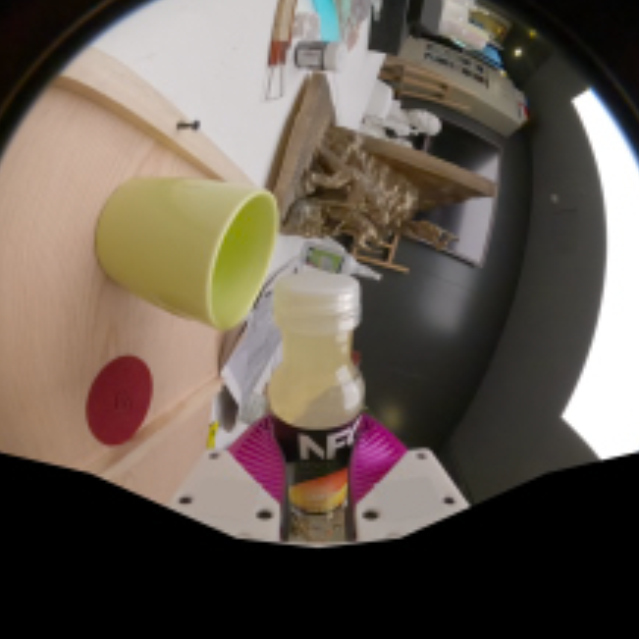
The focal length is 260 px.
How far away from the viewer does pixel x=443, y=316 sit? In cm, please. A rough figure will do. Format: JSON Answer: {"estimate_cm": 234}
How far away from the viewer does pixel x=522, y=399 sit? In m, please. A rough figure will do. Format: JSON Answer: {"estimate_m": 1.69}
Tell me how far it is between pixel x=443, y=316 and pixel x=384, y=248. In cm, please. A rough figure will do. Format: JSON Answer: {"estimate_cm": 89}
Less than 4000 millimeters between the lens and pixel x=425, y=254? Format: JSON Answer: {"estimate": true}
